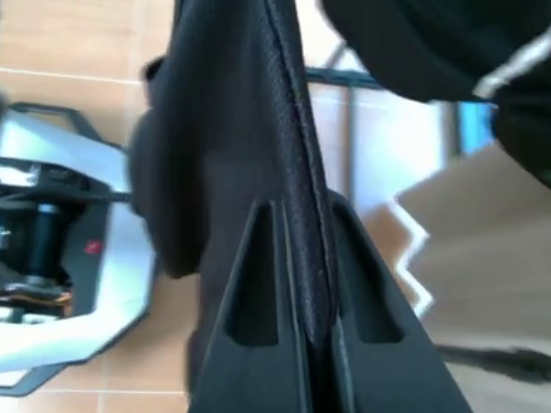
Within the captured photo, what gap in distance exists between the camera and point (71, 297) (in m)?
0.99

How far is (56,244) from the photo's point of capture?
1.01 m

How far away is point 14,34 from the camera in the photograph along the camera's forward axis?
1.24m

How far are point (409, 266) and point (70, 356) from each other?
34.44 inches

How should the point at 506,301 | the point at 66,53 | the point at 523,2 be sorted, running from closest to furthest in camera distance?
the point at 523,2
the point at 506,301
the point at 66,53

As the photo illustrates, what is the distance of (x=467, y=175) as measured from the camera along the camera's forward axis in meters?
1.07

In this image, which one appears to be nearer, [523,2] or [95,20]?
[523,2]

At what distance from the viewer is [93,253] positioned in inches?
40.05

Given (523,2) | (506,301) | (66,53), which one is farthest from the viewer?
(66,53)

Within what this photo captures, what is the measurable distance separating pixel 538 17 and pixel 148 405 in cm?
110.3

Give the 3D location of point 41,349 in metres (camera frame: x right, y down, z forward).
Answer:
(-0.466, 0.286, 0.893)

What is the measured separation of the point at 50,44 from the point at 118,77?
0.665 ft

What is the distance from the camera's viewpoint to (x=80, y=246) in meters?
1.02

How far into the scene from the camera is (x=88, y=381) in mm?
1097

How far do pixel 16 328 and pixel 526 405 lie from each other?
0.99m

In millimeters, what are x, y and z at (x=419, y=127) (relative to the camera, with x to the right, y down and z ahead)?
(413, -229, 1340)

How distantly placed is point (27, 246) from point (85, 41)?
1.984ft

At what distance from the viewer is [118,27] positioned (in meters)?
1.29

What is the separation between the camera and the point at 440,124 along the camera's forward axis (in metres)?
1.35

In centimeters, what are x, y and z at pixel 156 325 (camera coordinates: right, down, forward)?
(-30.1, 30.1, 114.8)

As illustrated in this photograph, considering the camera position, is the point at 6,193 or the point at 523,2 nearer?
the point at 523,2

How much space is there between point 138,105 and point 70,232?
416 mm

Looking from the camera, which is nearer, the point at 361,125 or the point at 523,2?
the point at 523,2
